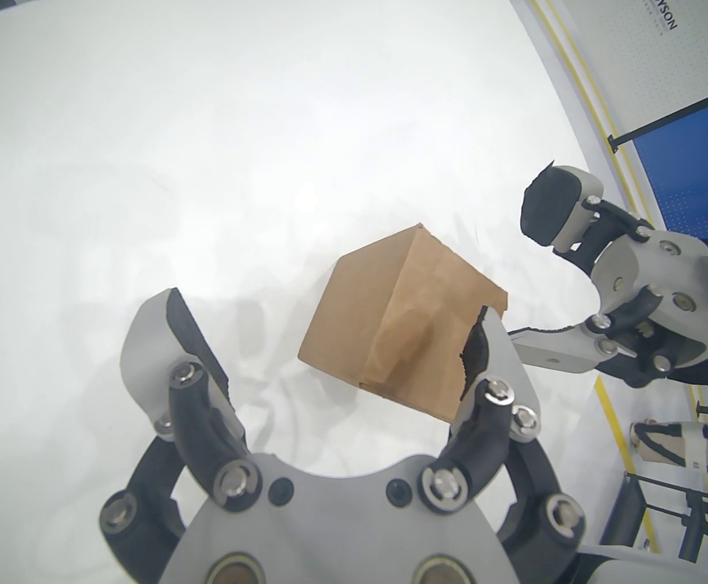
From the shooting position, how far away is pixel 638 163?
7.344 feet

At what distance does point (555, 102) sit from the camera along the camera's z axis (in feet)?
1.38

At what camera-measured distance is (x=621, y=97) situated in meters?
1.99

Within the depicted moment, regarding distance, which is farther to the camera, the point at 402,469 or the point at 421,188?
the point at 421,188

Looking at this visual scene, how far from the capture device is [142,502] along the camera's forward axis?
6.1 centimetres

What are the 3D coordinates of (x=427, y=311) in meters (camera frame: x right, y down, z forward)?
(0.032, 0.008, 0.120)

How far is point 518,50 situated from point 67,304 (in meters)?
0.58

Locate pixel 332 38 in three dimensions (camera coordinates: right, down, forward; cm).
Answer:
(-1.8, -20.9, 22.0)

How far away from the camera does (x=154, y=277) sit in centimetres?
14.3

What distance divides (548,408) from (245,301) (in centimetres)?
36.7

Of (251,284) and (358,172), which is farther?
(358,172)

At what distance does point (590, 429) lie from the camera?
148.1 cm

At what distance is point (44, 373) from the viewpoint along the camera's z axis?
11.5cm

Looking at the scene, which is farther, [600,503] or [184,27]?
[600,503]

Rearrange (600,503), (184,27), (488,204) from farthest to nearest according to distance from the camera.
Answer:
1. (600,503)
2. (488,204)
3. (184,27)

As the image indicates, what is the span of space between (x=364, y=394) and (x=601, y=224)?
0.19 m

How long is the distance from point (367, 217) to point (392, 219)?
0.03 m

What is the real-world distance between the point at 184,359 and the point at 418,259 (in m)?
0.09

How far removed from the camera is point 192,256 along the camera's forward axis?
0.505ft

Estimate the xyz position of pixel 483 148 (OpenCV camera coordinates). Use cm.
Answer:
(14.4, -15.9, 30.7)

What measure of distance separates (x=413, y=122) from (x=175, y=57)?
19.3 centimetres

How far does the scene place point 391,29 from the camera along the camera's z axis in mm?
256

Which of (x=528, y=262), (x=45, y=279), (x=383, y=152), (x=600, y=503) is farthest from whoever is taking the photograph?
(x=600, y=503)
